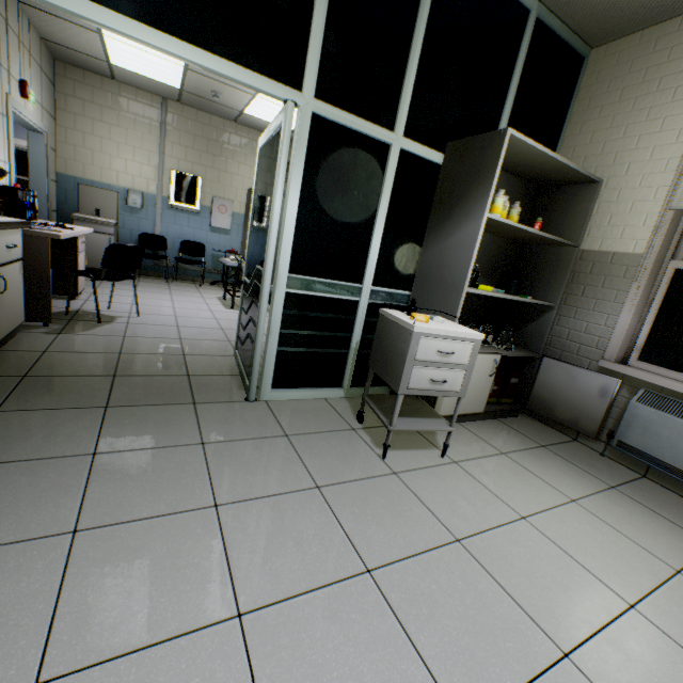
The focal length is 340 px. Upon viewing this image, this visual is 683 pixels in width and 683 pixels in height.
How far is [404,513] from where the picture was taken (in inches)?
66.8

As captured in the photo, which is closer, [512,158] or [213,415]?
[213,415]

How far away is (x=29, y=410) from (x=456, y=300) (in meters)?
2.73

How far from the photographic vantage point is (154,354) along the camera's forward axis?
3.05 m

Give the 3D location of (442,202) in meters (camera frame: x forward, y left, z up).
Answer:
(2.62, -0.77, 1.07)

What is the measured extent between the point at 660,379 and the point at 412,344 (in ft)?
6.48

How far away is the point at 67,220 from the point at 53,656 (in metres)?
7.39

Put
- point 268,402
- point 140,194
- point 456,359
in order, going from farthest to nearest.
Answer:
1. point 140,194
2. point 268,402
3. point 456,359

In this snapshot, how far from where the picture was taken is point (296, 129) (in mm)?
2152

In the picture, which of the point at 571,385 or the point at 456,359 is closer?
the point at 456,359

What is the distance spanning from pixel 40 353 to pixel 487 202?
3474 mm

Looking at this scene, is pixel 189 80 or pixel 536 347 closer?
pixel 536 347

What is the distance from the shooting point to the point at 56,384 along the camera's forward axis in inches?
88.5

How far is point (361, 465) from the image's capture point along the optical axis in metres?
2.02

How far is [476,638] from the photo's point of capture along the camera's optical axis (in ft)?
3.84

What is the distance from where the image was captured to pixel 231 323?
15.0ft

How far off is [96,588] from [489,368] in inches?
105

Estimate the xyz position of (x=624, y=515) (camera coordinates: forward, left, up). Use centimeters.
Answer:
(203, -169, -104)

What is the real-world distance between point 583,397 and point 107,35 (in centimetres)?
689

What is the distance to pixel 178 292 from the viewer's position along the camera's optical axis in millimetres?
5930

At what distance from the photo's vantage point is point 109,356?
283 centimetres

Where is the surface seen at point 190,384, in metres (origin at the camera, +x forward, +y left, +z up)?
(2.62, 1.16, -0.33)

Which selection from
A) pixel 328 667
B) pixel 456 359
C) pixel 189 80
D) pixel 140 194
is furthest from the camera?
pixel 140 194
